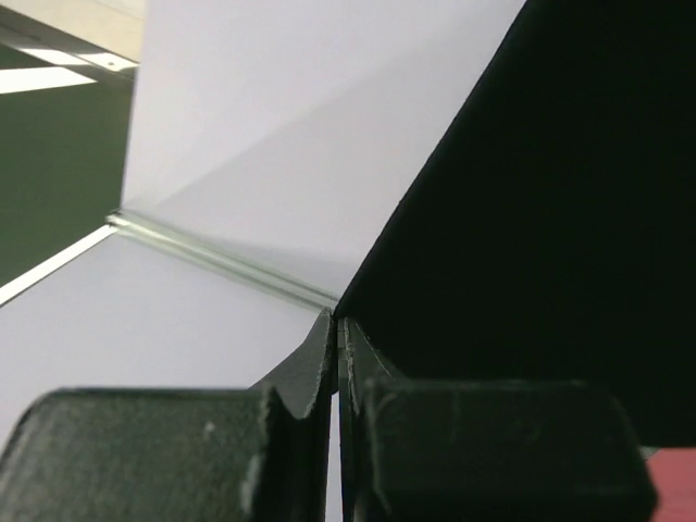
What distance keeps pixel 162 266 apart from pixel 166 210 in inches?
3.59

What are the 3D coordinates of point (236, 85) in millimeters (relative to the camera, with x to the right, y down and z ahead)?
(-150, -238, 568)

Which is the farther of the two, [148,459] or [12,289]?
[12,289]

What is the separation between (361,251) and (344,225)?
0.050m

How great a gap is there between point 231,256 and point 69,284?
0.740 ft

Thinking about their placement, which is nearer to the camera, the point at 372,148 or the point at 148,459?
the point at 148,459

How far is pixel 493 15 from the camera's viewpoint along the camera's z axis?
19.31 inches

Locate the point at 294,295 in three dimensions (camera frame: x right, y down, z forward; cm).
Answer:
(-8.8, 5.1, 68.5)

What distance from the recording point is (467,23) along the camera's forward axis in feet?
1.633

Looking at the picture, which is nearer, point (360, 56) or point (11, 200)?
point (360, 56)

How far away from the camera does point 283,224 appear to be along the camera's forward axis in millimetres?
659

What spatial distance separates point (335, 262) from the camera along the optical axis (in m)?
0.679

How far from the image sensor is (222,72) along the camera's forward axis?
1.847 ft

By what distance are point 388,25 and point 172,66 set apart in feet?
0.955

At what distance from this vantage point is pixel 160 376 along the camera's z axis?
515 millimetres

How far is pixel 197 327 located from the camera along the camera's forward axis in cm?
60.0

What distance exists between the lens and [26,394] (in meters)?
0.439

